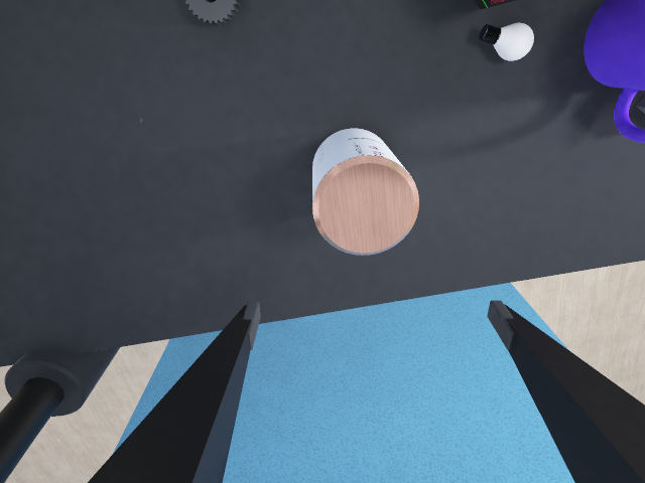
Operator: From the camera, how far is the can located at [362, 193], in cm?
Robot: 25.7
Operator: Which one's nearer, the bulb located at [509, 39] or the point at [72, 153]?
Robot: bulb located at [509, 39]
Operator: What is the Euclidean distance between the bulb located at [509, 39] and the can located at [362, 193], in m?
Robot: 0.175
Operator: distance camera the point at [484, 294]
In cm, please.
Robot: 83.2
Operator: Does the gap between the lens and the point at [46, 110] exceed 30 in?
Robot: no
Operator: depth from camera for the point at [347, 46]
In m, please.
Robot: 0.317
